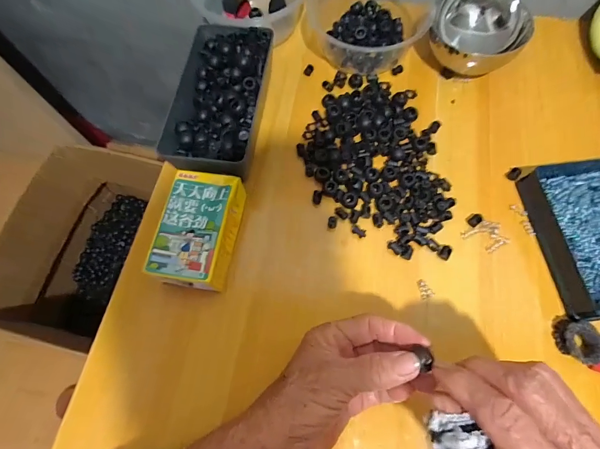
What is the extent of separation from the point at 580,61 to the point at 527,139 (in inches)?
5.84

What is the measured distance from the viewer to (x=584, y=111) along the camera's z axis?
394mm

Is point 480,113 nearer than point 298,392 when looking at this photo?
No

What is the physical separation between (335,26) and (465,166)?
25.3cm

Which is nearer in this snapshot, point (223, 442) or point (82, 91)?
point (223, 442)

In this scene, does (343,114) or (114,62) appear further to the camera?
(114,62)

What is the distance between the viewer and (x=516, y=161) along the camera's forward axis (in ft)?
1.218

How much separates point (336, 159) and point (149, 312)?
24.3 cm

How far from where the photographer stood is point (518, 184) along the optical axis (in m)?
0.355

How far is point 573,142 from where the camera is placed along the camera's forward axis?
37.6 cm

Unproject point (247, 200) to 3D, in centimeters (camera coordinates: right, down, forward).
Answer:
(-5.6, -2.6, 36.0)

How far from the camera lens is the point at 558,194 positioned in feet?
1.126

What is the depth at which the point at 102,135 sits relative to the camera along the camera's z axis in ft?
3.391

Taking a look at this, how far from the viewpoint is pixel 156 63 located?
0.839 meters

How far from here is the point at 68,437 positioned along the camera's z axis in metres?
0.282

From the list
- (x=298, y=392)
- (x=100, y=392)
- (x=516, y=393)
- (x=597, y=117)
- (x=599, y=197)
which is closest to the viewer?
(x=516, y=393)

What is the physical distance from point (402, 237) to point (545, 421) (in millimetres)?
187

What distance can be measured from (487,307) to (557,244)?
86 millimetres

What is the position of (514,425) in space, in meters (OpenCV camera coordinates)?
(0.106, 0.099, 0.167)

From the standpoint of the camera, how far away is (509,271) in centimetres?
32.6

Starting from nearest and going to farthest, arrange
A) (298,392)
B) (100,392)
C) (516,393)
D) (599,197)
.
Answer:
(516,393)
(298,392)
(100,392)
(599,197)

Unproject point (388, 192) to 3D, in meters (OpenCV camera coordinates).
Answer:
(0.093, -0.033, 0.355)

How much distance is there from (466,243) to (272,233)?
0.194 metres
